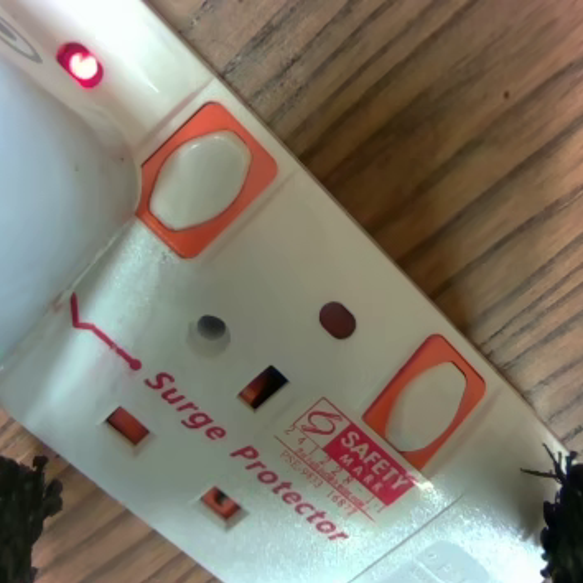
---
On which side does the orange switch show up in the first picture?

right

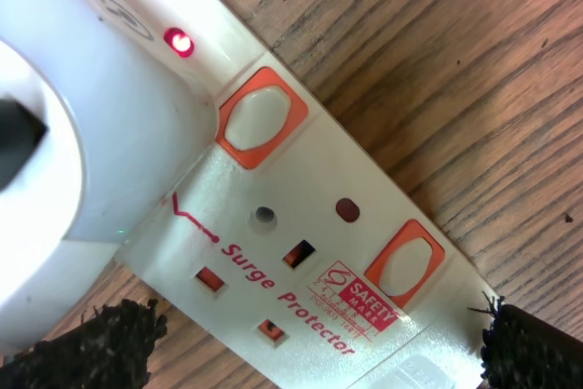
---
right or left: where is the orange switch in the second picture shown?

right

